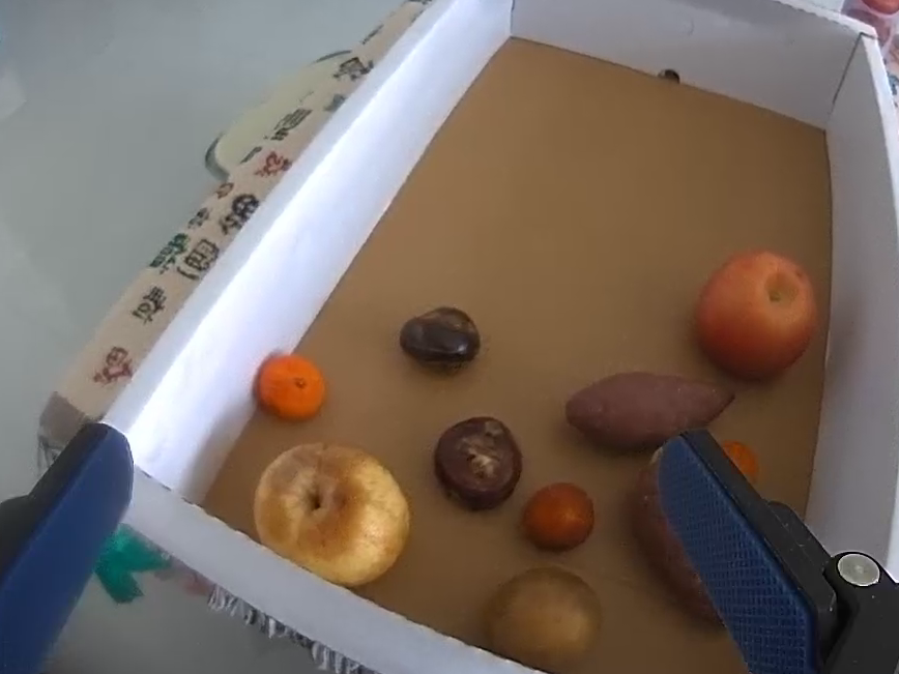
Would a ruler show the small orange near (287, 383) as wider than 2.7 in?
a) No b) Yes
a) No
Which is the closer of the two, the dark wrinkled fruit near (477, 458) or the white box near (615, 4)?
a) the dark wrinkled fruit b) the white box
a) the dark wrinkled fruit
